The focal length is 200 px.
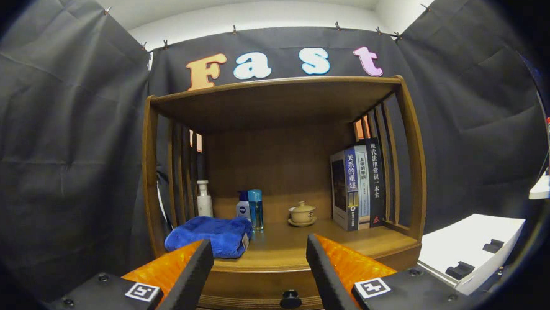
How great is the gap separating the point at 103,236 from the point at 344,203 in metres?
1.008

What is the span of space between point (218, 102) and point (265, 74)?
97.4cm

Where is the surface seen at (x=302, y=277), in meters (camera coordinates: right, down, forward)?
(0.055, 0.255, 0.306)

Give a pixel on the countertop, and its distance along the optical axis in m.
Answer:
(292, 250), 0.412 m

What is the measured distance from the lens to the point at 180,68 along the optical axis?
53.71 inches

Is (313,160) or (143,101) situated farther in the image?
(143,101)

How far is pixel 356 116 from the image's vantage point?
635mm

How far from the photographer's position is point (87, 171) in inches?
23.62

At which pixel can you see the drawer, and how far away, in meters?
(254, 290), 0.306 meters

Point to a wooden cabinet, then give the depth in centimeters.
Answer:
(285, 274), 30.9 centimeters

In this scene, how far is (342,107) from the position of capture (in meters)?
0.539

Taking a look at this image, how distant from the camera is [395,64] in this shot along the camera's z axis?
1230 millimetres

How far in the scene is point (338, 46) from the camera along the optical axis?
128.4cm

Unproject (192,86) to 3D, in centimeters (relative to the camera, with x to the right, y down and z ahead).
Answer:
(-59.9, -58.6, 132.8)

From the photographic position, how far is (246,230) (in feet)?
1.512

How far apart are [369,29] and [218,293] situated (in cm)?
215.7

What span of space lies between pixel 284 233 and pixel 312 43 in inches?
57.67

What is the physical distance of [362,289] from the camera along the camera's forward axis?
0.218 ft

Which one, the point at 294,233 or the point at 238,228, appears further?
the point at 294,233
